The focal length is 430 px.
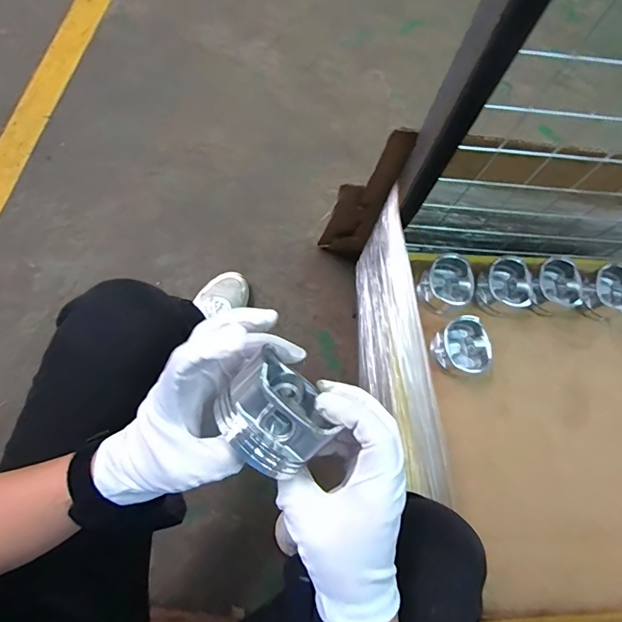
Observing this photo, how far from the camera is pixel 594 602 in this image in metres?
0.54

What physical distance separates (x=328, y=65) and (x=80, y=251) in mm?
745

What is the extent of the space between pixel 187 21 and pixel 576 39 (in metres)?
1.07

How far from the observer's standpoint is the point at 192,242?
35.16 inches

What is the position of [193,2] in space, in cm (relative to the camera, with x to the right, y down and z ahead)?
(-30.9, -81.2, 113.3)

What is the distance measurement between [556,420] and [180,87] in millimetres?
1086

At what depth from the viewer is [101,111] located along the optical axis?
39.10 inches

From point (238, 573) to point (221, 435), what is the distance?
0.53 meters

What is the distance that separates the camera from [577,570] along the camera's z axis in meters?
0.55

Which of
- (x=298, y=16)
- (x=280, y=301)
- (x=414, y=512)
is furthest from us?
(x=298, y=16)

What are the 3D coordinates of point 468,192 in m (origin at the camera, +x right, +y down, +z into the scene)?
(0.196, -0.148, 0.538)

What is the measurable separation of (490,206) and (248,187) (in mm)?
559

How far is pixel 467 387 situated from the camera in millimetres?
617

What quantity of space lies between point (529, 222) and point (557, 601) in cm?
48.9

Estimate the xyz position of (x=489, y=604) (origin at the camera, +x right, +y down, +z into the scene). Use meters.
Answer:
(0.222, 0.365, 0.536)

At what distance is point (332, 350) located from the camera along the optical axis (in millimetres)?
873

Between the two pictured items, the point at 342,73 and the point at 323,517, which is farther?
the point at 342,73

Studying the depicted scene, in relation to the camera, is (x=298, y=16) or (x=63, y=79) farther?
(x=298, y=16)

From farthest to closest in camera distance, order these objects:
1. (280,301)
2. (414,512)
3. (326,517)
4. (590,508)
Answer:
(280,301), (590,508), (414,512), (326,517)

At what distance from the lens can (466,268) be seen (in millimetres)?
616

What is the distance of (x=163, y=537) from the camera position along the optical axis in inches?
31.20

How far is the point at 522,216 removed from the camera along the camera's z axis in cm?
58.6

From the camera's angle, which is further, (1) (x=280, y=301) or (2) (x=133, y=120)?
(2) (x=133, y=120)
